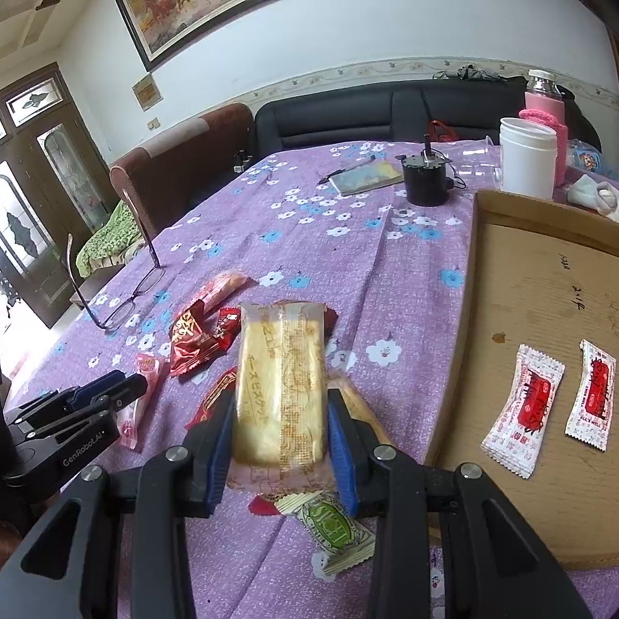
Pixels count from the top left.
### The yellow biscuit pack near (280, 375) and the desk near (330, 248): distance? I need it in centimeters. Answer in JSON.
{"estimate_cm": 21.8}

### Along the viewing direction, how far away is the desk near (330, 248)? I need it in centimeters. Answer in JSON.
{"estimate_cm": 30.4}

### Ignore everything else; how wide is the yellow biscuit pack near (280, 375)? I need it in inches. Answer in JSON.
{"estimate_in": 1.4}

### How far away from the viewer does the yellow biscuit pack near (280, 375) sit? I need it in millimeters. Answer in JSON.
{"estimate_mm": 117}

